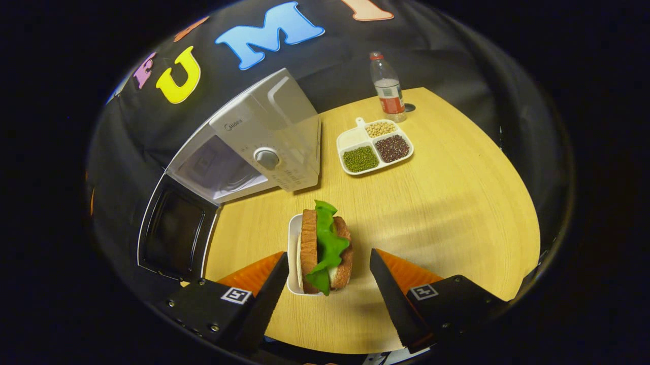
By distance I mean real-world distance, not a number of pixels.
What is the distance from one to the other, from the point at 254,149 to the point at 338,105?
439mm

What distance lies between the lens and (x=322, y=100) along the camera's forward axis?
0.528m

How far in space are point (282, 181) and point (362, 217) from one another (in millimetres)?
174

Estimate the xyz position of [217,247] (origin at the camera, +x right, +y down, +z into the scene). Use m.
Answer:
(-0.344, 0.224, 0.397)

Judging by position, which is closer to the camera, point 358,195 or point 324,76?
point 358,195

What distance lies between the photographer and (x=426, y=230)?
20.5 centimetres

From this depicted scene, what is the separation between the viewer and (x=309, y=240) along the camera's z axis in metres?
0.154

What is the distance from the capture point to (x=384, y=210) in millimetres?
257

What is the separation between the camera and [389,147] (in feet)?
1.011

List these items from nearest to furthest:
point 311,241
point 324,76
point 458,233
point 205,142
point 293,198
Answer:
point 311,241 < point 458,233 < point 205,142 < point 293,198 < point 324,76

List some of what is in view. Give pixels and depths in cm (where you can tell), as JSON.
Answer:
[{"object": "small white tray", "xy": [293, 238], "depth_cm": 25.5}, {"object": "white microwave", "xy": [254, 144], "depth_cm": 23.4}, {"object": "water bottle", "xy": [387, 85]}]

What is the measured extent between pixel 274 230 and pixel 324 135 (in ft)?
1.070

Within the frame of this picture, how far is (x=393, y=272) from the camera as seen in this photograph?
0.097m

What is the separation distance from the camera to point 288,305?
0.707 ft

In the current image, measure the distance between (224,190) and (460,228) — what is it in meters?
0.613

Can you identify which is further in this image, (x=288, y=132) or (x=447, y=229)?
(x=288, y=132)

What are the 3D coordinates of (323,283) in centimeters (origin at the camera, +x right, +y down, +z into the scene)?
(-0.2, 10.5, 12.8)

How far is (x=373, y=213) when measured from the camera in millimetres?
263
